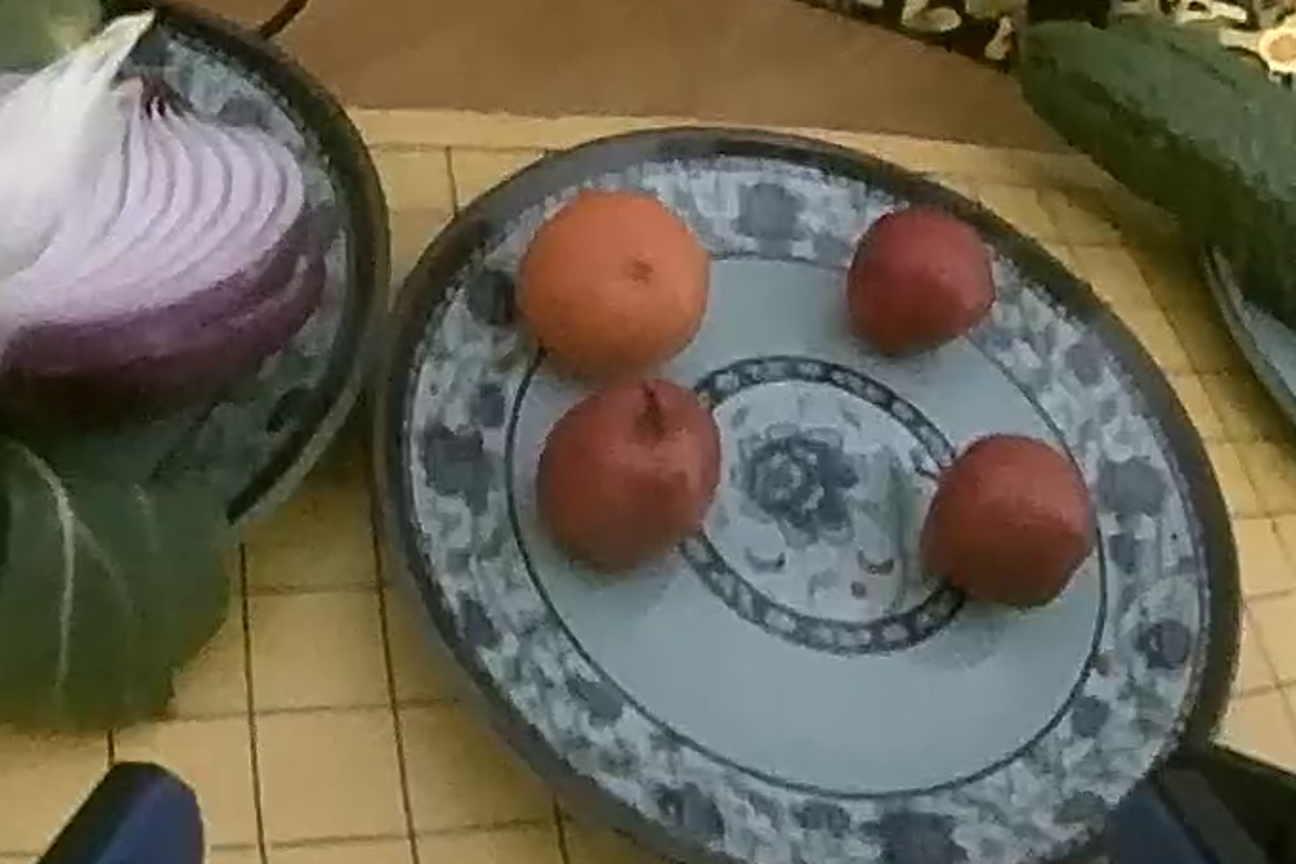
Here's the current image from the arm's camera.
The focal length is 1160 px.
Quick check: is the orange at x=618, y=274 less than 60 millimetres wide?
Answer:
Yes
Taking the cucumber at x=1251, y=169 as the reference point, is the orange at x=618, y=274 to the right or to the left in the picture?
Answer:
Left
